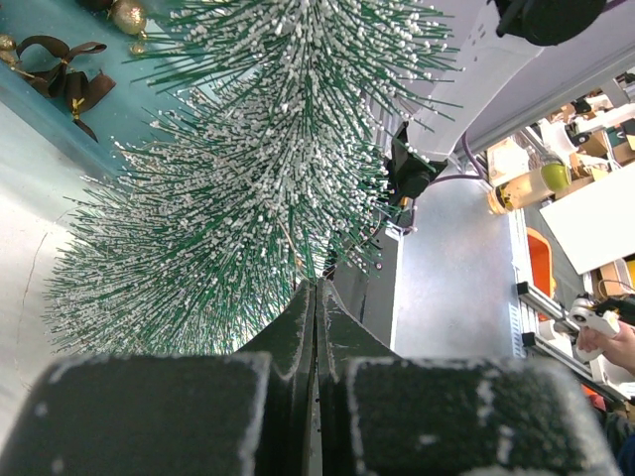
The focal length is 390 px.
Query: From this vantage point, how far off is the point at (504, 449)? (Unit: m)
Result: 0.030 m
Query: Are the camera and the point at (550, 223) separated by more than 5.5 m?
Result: No
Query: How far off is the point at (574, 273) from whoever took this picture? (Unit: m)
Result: 3.326 m
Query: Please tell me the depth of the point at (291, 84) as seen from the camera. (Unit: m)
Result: 0.119 m
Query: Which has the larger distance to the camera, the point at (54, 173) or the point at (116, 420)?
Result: The point at (54, 173)
